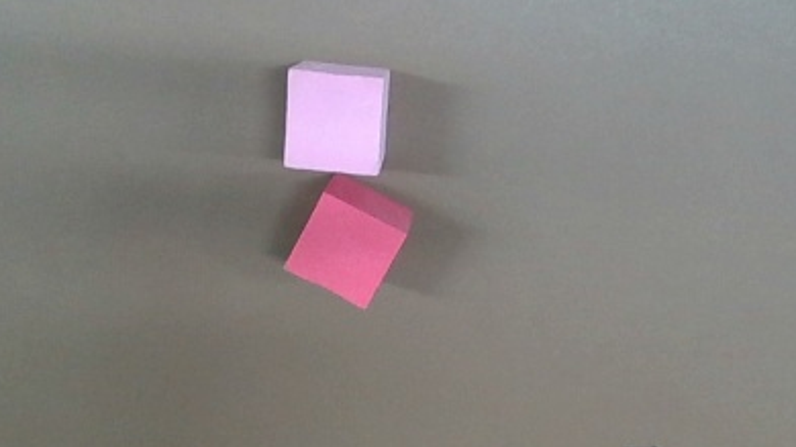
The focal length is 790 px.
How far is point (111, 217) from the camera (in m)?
0.566
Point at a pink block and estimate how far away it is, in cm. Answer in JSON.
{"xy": [354, 233], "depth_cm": 50.4}
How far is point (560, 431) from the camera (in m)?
0.596
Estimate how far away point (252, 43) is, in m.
0.533
